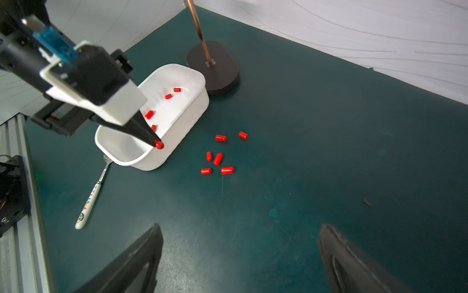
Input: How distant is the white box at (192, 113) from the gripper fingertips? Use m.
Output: 0.317 meters
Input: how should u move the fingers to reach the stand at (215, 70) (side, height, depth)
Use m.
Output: 0.065 meters left, 0.052 meters up, 0.437 meters forward
